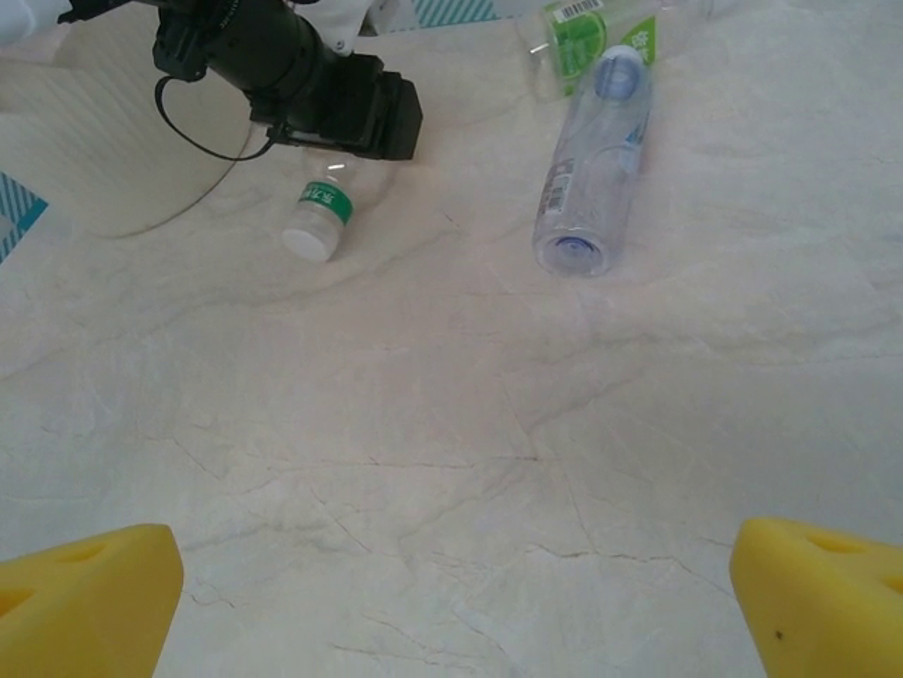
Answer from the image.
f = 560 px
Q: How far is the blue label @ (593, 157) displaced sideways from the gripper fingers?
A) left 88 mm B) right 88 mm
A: B
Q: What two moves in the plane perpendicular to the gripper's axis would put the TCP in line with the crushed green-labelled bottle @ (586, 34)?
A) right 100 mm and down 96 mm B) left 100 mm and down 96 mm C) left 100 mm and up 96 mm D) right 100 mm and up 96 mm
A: D
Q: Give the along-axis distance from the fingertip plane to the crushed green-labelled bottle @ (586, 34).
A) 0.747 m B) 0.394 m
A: B
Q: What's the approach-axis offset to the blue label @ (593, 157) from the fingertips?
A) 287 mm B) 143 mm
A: A
